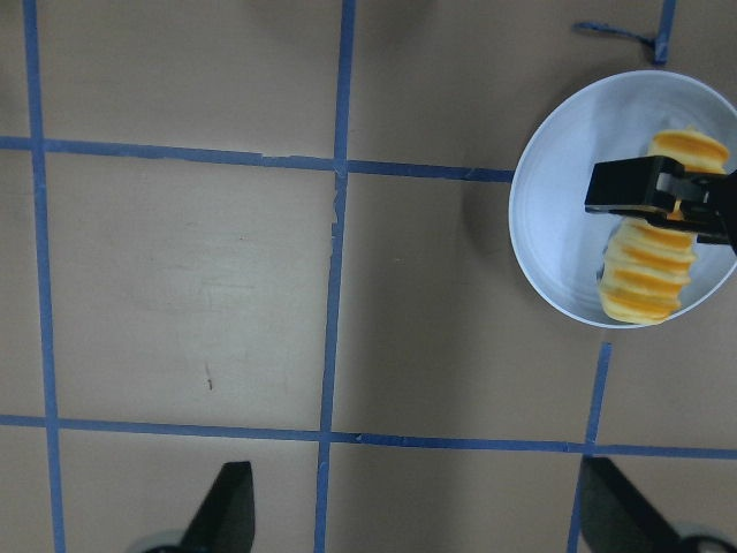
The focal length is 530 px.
Would point (472, 364) be more than 980 mm from the camera in this shot?
No.
Can you tell how far point (441, 279) is from the camera? A rough figure will do.
Approx. 451 mm.
How far into the scene is point (458, 82), counting from the camera? A rough figure will do.
Approx. 416 mm.
